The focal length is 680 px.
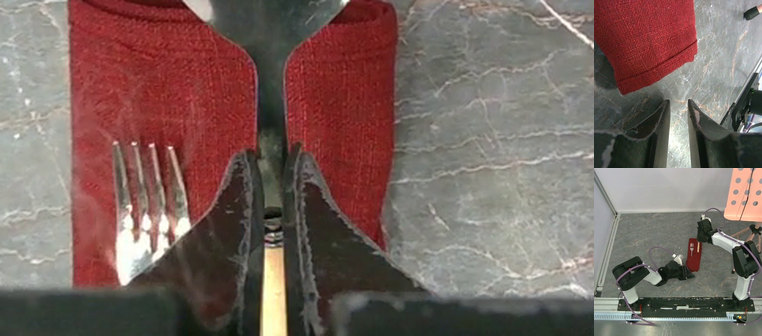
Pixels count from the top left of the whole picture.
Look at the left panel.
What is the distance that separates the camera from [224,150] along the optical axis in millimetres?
190

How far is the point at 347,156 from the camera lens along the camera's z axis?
0.630 feet

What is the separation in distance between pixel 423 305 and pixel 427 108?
0.557 ft

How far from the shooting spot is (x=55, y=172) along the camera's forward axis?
0.737ft

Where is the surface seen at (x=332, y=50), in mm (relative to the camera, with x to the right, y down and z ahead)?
(9, -31, 177)

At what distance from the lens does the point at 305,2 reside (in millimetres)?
127

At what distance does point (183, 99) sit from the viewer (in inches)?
7.30

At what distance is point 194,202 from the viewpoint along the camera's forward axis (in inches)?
7.87

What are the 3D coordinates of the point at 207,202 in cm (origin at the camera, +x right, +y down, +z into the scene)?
(-2.6, 1.0, 19.9)

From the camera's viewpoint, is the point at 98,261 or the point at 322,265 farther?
the point at 98,261

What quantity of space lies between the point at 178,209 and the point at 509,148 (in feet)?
0.322

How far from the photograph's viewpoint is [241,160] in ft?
0.453

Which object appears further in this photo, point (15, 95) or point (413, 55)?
point (15, 95)

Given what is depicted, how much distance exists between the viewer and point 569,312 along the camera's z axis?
0.035 metres

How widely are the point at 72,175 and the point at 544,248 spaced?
0.144 metres

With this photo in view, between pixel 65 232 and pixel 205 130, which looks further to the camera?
pixel 65 232

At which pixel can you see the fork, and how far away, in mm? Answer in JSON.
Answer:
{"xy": [148, 215], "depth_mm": 204}

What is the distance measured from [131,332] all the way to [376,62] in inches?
6.20
